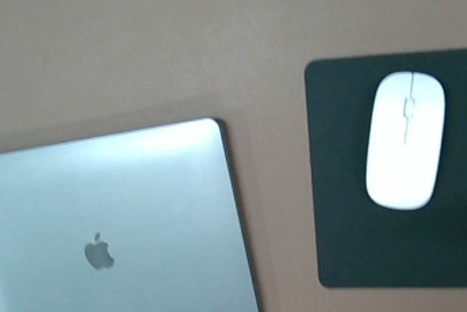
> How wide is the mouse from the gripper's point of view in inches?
Around 2.2 in.
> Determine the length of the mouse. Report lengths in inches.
Around 4.5 in.
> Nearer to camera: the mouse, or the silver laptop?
The mouse.
